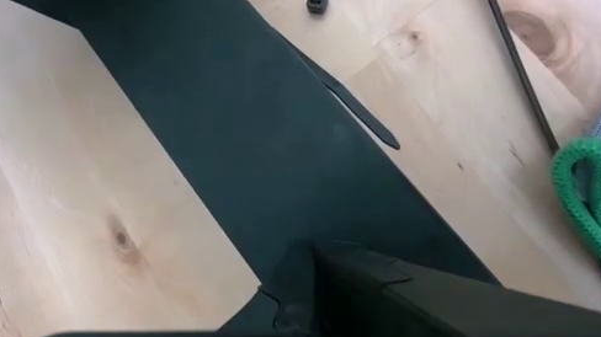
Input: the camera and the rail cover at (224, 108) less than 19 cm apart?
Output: yes
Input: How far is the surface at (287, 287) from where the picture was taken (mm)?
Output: Estimated at 72 mm.
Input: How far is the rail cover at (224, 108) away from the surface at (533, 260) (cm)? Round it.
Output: That's roughly 12 cm.
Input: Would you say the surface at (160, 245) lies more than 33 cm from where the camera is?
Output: no
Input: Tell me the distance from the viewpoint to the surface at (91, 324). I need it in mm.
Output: Depth: 172 mm.
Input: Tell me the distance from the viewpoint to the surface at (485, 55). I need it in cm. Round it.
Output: The surface at (485, 55) sits about 16 cm away.
